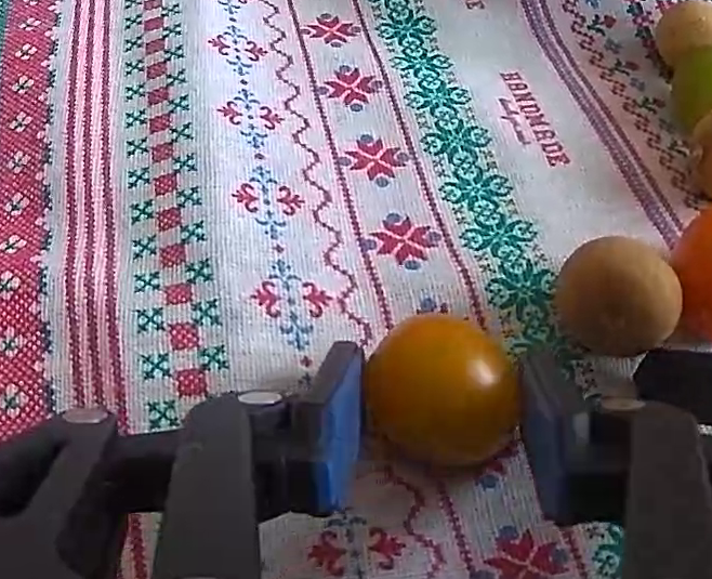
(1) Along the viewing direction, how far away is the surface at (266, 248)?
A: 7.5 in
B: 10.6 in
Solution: A
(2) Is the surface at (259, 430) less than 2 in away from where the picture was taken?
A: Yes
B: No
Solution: B
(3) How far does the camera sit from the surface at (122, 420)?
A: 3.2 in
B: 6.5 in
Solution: B
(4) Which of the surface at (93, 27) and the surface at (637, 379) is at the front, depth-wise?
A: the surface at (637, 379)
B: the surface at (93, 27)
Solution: A
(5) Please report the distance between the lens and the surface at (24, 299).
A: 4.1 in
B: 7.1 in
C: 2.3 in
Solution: B
